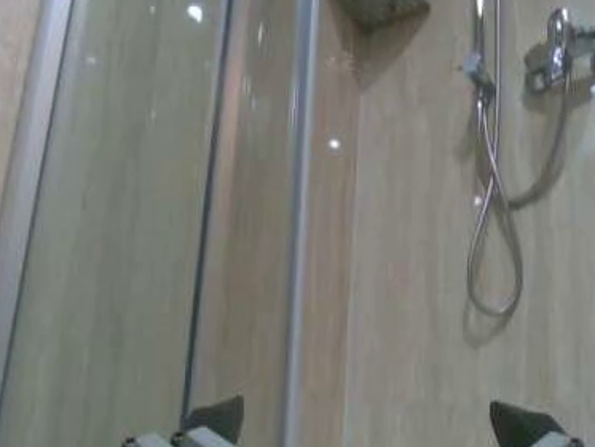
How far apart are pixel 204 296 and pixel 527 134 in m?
0.963

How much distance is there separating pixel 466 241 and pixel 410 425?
0.354 m

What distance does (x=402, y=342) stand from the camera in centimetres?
126.2

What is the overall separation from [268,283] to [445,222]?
2.891 feet

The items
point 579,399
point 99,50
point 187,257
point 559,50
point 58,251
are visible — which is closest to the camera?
point 187,257

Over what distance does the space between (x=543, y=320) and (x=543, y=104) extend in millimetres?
388

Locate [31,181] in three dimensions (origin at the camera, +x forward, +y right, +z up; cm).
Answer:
(75.8, -36.6, 4.3)

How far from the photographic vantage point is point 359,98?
1519mm

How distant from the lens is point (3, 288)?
0.727m

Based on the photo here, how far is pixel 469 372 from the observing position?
1.149 metres

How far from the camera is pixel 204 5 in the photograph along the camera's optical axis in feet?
2.019

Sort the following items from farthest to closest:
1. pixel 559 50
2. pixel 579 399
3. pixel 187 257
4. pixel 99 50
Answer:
pixel 559 50 > pixel 579 399 > pixel 99 50 > pixel 187 257

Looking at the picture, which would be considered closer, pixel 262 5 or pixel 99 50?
pixel 262 5

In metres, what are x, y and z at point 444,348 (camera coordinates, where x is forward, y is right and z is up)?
(1.199, 0.346, -0.221)

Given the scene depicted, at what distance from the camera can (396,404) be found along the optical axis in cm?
123.1

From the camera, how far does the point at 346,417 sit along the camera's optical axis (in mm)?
1301

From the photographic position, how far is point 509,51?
1.273 m

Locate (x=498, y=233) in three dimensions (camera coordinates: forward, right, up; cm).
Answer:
(119.1, 47.3, -1.8)

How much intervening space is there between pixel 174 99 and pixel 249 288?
0.707 ft

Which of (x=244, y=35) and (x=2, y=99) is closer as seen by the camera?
(x=244, y=35)

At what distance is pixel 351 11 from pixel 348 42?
0.235 ft

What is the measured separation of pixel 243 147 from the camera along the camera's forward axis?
533mm

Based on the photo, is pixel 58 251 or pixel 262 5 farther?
pixel 58 251
